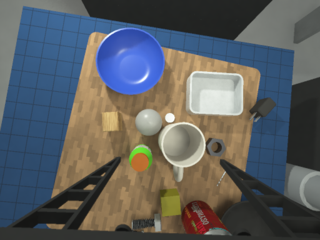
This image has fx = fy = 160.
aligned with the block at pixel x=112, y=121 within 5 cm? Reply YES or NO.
NO
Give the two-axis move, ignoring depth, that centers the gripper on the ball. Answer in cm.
3.6 cm to the left, then 0.3 cm up
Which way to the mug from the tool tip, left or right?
right
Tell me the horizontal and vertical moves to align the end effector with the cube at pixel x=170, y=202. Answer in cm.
0.8 cm to the right, then 16.0 cm down
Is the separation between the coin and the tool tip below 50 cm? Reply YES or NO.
YES
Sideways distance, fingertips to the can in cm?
6.5 cm to the right
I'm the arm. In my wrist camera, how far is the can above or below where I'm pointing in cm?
17.0 cm down
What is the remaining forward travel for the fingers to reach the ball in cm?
roughly 17.4 cm
